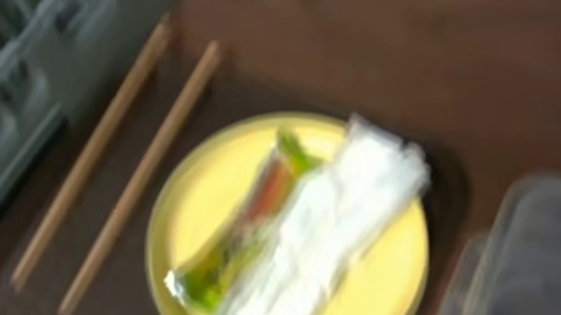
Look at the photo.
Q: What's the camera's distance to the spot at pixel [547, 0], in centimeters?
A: 47.2 cm
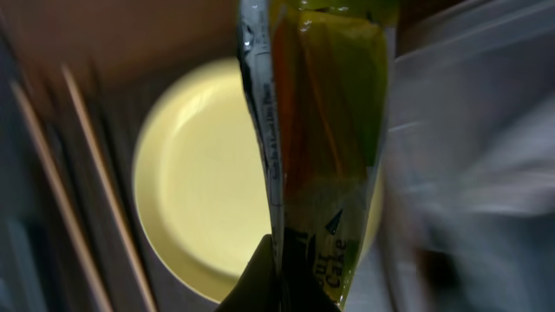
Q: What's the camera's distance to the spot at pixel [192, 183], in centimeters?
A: 25.3 cm
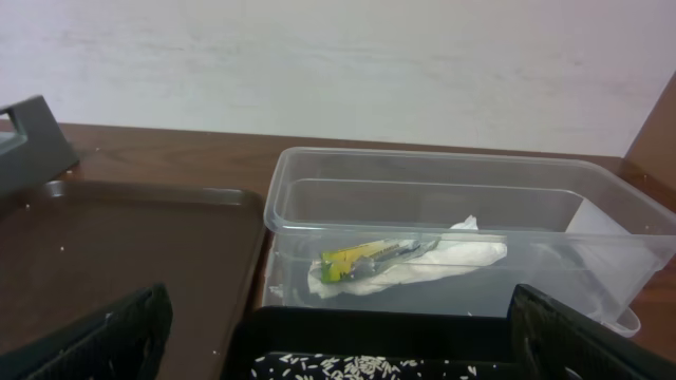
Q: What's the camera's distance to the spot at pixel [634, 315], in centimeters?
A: 29.1 cm
